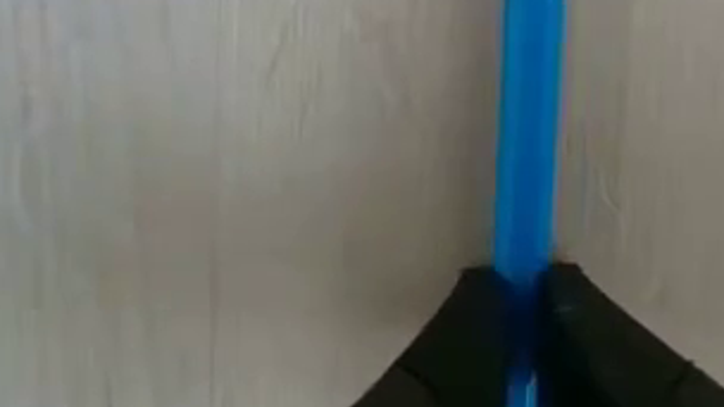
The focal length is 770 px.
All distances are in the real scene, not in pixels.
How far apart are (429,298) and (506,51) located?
1.17 inches

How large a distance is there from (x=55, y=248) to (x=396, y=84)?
0.04 m

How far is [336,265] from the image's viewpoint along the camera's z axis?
8.9cm

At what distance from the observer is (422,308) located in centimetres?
9.0

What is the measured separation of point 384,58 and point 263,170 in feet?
0.06

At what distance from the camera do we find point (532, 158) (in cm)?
8.5

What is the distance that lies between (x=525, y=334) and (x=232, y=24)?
4.8 cm

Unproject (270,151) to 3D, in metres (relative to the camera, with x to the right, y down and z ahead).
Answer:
(-0.010, -0.006, 0.087)

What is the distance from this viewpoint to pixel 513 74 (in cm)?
8.3

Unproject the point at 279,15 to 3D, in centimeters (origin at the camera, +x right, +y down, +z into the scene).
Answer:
(-0.9, -2.0, 8.3)

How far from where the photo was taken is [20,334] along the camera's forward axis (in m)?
0.09

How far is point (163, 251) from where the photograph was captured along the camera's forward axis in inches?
3.55

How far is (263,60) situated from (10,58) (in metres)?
0.03

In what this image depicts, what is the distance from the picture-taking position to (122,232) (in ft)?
0.30

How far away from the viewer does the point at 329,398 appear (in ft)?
0.31

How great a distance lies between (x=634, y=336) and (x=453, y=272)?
0.02 m

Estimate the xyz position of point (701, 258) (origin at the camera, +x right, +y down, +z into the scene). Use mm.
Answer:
(39, 6, 85)

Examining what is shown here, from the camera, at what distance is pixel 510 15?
0.08 m
